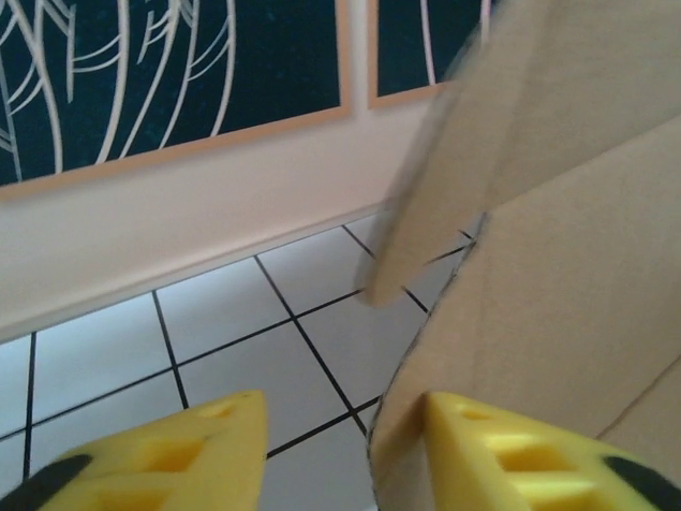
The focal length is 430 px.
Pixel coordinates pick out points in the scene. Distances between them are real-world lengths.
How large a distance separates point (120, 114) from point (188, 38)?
8.2 cm

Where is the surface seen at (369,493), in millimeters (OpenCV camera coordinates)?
(17, 139, 246)

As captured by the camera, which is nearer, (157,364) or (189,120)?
(157,364)

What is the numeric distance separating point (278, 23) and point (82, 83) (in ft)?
0.54

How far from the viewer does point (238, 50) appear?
35.7cm

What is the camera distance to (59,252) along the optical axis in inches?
14.65

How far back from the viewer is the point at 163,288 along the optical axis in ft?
1.29

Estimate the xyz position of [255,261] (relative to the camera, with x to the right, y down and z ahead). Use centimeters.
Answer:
(-8.4, 0.6, 41.9)

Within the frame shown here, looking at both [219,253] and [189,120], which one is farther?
[219,253]

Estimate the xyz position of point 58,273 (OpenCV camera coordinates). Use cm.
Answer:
(-25.6, 1.6, 38.1)

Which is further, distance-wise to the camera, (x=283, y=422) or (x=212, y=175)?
(x=212, y=175)

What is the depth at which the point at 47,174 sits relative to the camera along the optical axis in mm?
337

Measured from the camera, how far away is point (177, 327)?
1.160 feet

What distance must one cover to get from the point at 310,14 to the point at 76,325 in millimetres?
337

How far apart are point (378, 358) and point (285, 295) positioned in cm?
10.5

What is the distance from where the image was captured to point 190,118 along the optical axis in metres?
0.37

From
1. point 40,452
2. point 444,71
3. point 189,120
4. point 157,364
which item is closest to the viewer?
point 40,452

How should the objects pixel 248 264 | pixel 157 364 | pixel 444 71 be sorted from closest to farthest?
pixel 157 364, pixel 248 264, pixel 444 71

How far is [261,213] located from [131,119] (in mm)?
151

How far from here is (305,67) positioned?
392 mm

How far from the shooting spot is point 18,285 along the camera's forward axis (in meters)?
0.37

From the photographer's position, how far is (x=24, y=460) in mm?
270

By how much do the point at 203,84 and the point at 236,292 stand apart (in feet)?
0.60
